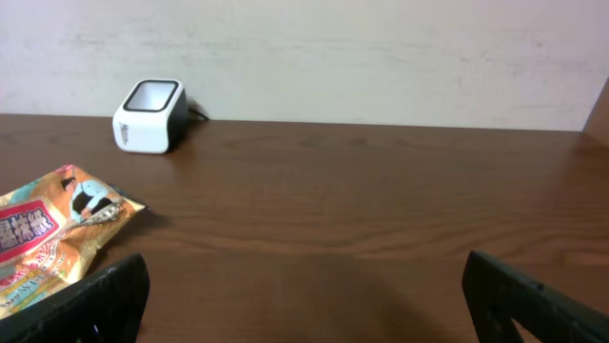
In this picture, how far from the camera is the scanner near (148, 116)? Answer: Approx. 18.2 in
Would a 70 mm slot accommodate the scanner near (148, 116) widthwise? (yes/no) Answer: No
